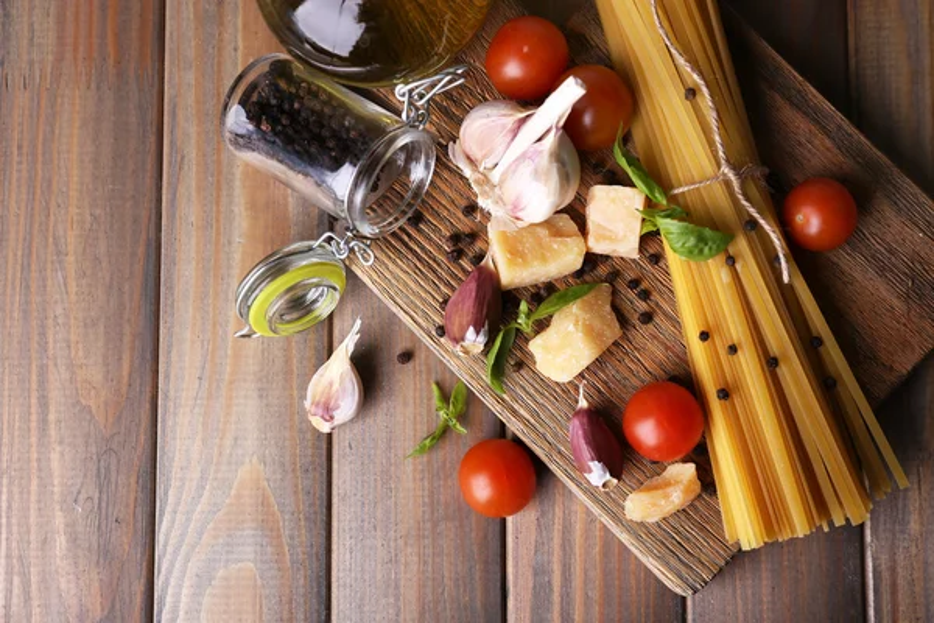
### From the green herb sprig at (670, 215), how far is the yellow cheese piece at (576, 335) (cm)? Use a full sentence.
distance from the green herb sprig at (670, 215) to the yellow cheese piece at (576, 335) is roughly 5.6cm

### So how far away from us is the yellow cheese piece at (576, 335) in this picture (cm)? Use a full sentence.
The camera is separated from the yellow cheese piece at (576, 335) by 49.5cm.

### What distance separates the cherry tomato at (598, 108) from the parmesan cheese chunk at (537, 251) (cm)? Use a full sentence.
A straight line from the cherry tomato at (598, 108) to the parmesan cheese chunk at (537, 251) would be 5.8cm long.

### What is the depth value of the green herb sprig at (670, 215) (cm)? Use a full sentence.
From where the picture was taken, the green herb sprig at (670, 215) is about 48.6cm away.

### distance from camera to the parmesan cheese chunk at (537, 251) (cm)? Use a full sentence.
In this image, the depth of the parmesan cheese chunk at (537, 251) is roughly 49.4cm.

